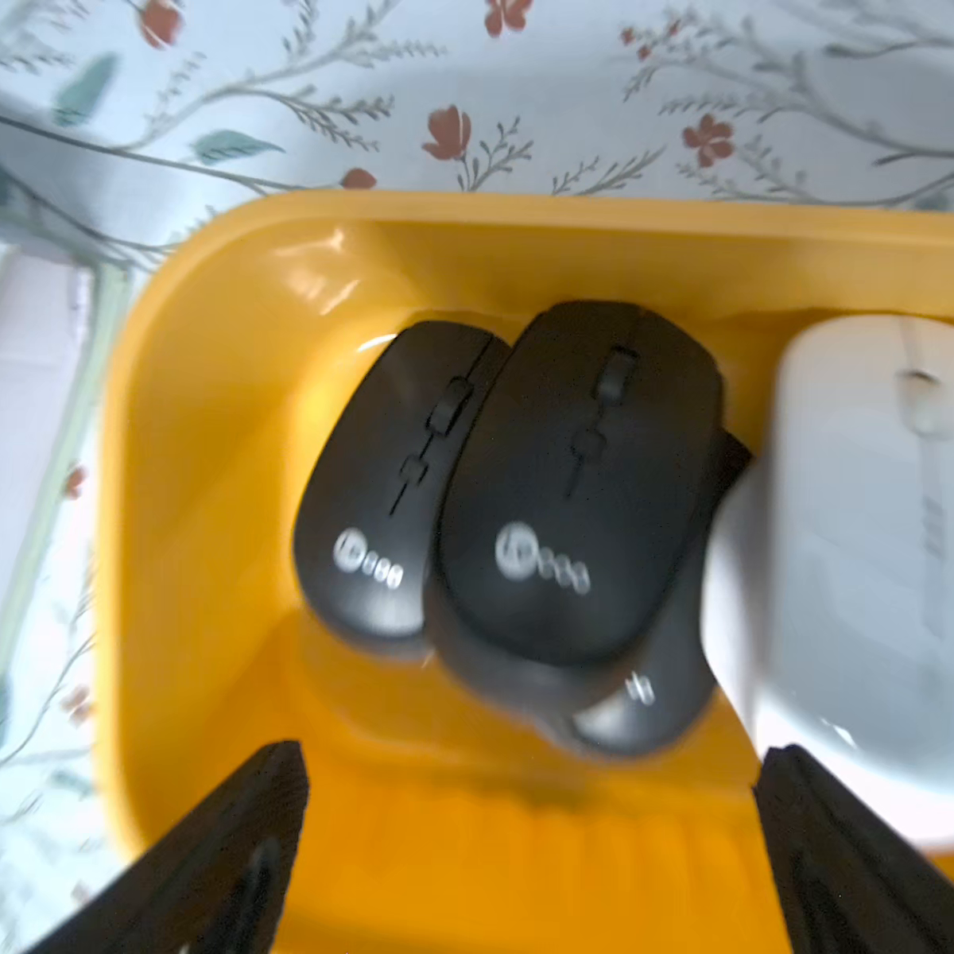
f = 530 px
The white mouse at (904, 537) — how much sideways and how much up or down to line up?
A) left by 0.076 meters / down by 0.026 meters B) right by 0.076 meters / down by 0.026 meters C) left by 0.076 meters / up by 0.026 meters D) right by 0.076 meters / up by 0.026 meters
D)
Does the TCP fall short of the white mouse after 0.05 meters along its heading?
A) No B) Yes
A)
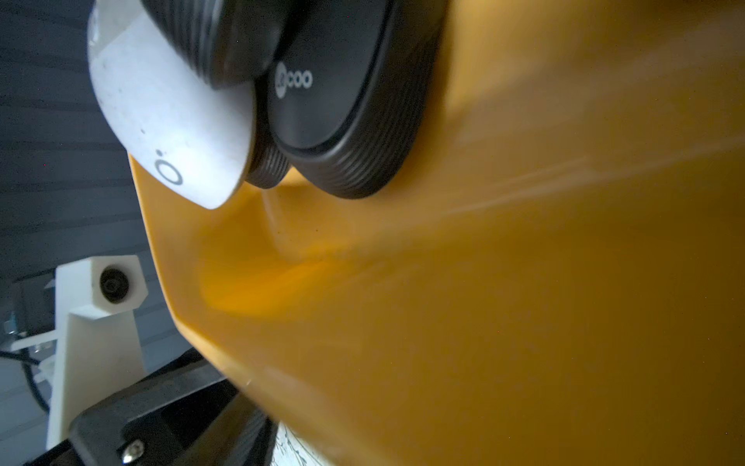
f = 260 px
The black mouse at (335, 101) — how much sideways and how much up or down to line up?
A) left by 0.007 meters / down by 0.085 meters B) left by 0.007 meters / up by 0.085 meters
B)
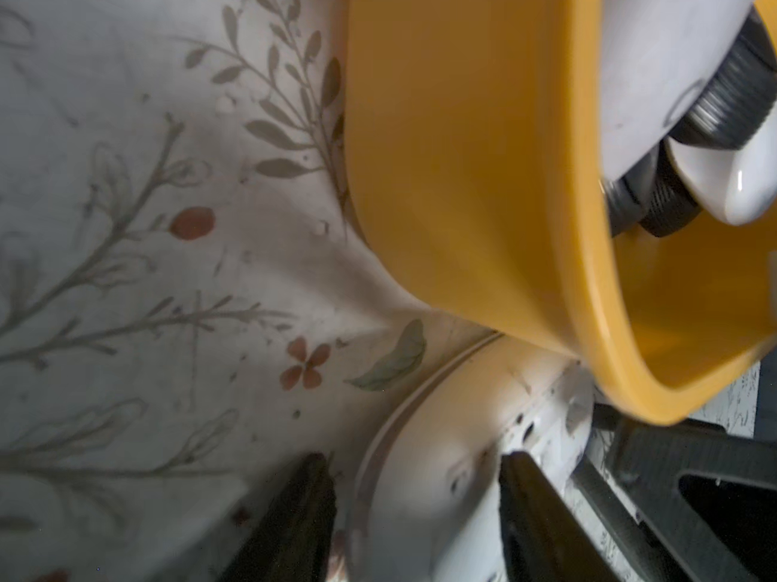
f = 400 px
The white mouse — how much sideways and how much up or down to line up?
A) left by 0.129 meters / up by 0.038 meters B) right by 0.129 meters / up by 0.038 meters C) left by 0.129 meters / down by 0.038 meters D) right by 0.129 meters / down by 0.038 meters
B)
